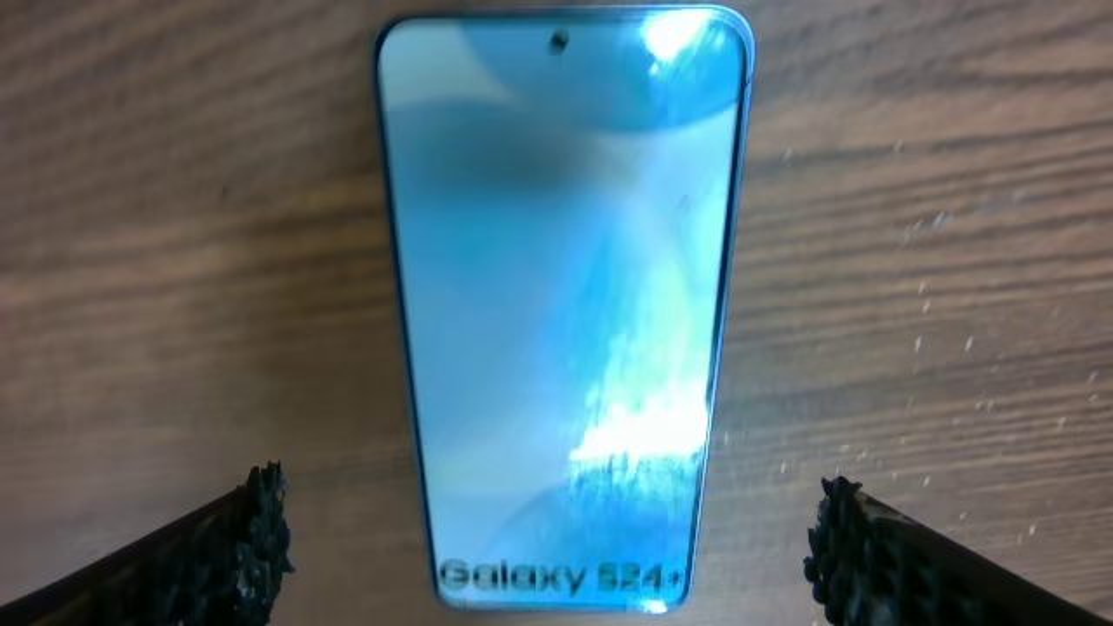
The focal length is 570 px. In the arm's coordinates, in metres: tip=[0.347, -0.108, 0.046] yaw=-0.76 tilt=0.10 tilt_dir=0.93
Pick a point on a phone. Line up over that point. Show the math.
Phone: pixel (562, 112)
Spot straight below the gripper: (556, 388)
Offset right in the image ~ 0.001 m
Offset up in the image ~ 0.063 m
Image right, in the arm's axes = (cos(yaw), sin(yaw)) = (cos(-0.76), sin(-0.76)) = (0.725, -0.689)
Image up, in the arm's axes = (-sin(yaw), cos(yaw)) = (0.689, 0.725)
Move = offset right * image right + offset up * image up = 0.001 * (0.725, -0.689) + 0.063 * (0.689, 0.725) = (0.044, 0.045) m
Target = tip + move = (0.347, -0.108) + (0.044, 0.045) = (0.391, -0.063) m
Distance to move = sqrt(0.044**2 + 0.045**2) = 0.063 m
Lined up already (within 0.02 m)? 0.063 >= 0.02, so no
